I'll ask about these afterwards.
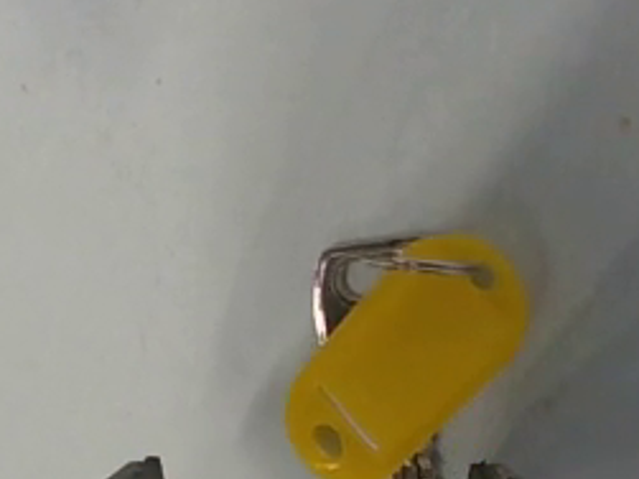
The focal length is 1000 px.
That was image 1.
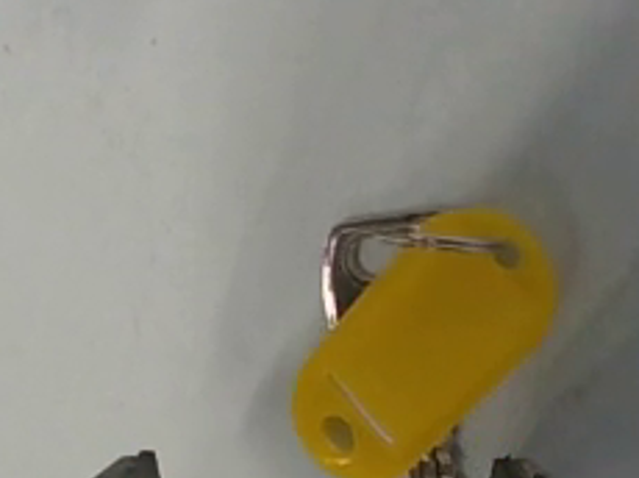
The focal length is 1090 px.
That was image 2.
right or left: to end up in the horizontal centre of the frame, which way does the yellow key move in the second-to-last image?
left
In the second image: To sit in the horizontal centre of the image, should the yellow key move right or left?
left
